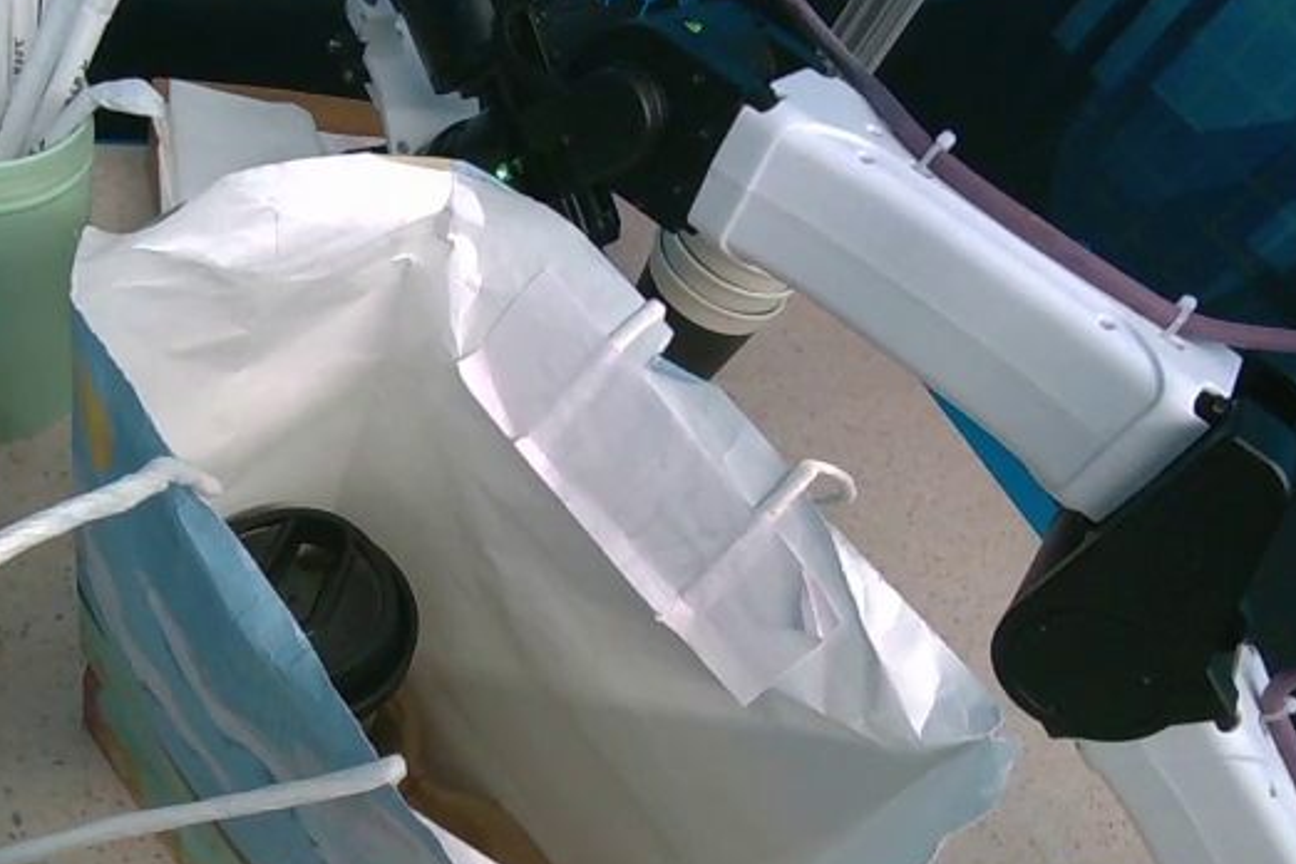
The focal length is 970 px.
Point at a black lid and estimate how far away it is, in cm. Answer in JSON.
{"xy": [343, 589], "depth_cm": 33.6}
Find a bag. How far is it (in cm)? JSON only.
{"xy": [376, 341], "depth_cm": 31.3}
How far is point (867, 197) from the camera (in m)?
0.32
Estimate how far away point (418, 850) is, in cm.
16.9
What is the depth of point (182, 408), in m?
0.28
